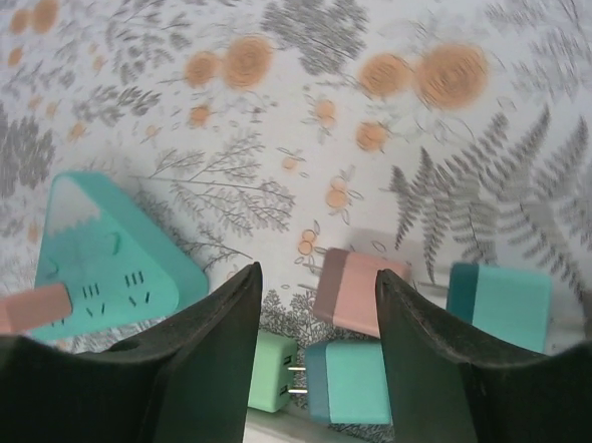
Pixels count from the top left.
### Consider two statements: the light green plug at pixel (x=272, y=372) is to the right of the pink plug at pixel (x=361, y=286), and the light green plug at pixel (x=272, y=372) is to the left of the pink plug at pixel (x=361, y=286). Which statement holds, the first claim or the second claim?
The second claim.

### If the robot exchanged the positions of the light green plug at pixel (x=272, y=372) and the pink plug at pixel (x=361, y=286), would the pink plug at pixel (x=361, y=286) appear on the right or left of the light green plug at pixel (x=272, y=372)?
Left.

